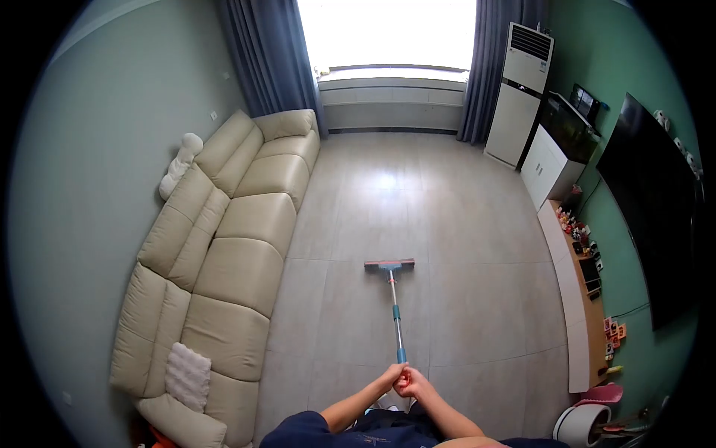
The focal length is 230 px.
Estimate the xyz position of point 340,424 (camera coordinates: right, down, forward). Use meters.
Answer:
(-0.044, 0.466, 0.411)

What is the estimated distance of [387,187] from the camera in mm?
2305

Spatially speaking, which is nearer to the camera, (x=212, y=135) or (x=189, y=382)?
(x=189, y=382)

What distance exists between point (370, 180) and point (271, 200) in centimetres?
105.2

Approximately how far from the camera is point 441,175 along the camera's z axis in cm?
224.2

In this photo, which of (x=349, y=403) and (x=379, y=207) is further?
(x=379, y=207)

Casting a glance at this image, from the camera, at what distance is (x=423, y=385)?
20.23 inches

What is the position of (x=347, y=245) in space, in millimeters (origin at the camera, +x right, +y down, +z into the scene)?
(-91, 117, 1942)

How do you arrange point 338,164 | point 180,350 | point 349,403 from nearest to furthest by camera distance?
point 349,403 → point 180,350 → point 338,164

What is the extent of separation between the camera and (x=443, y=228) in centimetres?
188.6

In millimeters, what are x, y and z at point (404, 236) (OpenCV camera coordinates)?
(393, 38, 1956)

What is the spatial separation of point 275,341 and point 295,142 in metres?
1.927

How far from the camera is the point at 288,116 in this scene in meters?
2.203

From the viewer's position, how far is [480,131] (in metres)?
2.456

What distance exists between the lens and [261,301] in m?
1.495

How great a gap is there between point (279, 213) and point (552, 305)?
2.382 meters

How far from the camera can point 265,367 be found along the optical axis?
4.445 feet

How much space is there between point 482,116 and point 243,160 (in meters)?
2.881

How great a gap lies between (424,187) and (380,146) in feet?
2.642

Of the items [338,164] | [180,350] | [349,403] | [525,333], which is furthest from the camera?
[338,164]

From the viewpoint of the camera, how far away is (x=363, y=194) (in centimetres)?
229.0

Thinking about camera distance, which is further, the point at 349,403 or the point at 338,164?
the point at 338,164

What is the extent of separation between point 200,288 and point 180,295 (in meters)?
0.191
